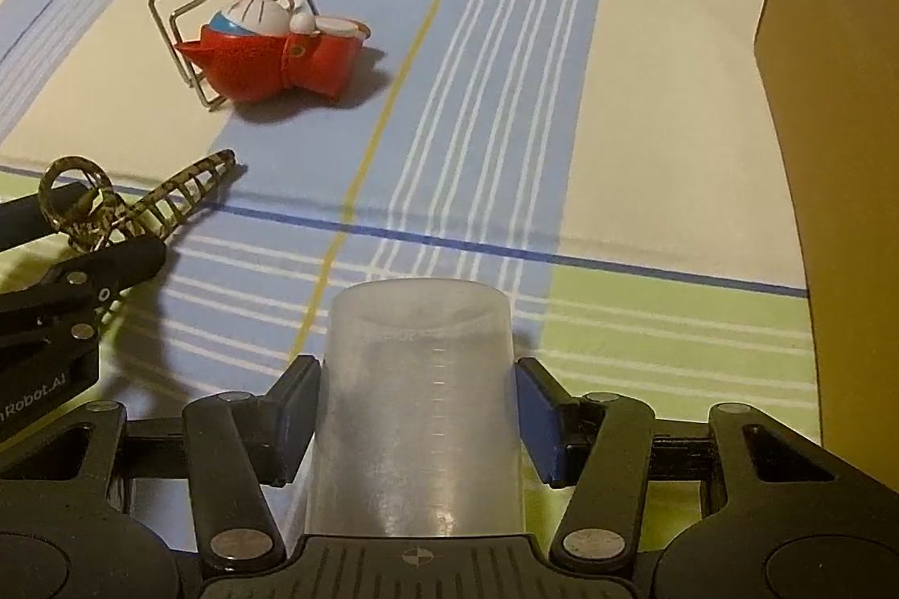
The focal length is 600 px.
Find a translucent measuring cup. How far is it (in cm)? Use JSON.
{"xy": [416, 430], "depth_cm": 11.6}
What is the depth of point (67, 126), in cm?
27.4
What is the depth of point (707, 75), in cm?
22.9
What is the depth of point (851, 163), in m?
0.141
